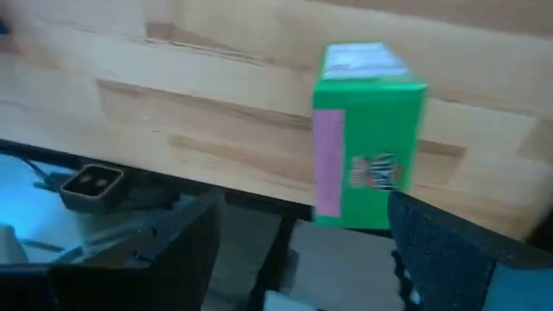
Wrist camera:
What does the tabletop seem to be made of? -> Light wood planks
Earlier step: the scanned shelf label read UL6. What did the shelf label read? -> The shelf label read UL6.
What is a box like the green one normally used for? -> It is normally used to hold and package a product.
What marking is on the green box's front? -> It has a blurry dark and whitish striped graphic on its front.
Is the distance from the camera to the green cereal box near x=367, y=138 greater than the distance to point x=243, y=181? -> No.
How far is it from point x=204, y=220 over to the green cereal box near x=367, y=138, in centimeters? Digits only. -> 6.8
